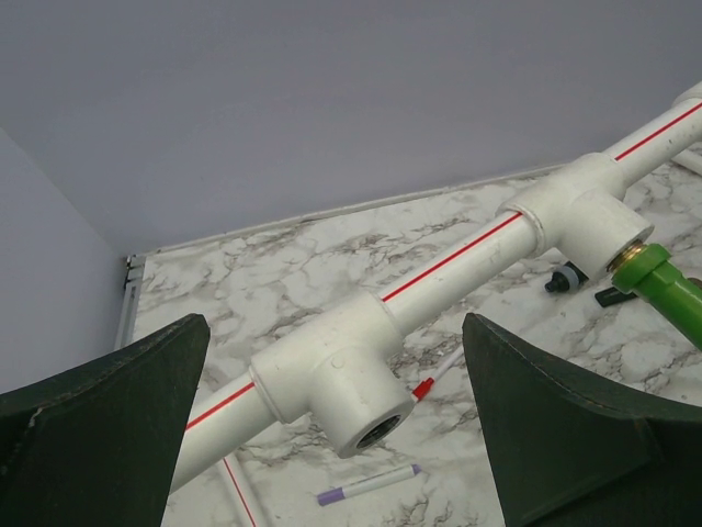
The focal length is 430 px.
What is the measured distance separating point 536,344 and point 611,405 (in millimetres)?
560

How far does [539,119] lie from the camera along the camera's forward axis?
0.718 metres

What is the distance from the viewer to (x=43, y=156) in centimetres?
62.2

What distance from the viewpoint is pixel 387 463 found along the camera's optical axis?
51.7 cm

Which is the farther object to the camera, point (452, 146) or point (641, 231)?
point (452, 146)

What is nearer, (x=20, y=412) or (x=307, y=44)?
(x=20, y=412)

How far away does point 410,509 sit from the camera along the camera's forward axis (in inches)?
19.06

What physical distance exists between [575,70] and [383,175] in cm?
33.8

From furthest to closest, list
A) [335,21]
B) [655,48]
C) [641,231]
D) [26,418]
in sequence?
[655,48] > [335,21] > [641,231] > [26,418]

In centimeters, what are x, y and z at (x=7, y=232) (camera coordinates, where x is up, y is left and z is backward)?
(4.7, 44.6, -54.5)

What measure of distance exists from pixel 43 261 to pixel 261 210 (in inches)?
13.30

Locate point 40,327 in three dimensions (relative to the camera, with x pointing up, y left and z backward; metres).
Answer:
(-0.078, 0.420, -0.567)

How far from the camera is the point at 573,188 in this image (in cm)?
21.6

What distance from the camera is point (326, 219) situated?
2.567 feet

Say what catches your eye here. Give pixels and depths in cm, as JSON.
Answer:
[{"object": "green faucet", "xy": [669, 296], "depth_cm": 19.3}, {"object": "purple pen", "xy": [368, 483], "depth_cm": 50.4}, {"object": "empty T-socket", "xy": [351, 383], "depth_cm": 16.8}, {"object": "red-capped pen", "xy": [422, 388], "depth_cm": 56.0}]

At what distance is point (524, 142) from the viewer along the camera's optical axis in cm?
75.2

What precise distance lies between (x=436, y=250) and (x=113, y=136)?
51.7 centimetres

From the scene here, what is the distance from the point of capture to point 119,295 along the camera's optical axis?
0.774 meters
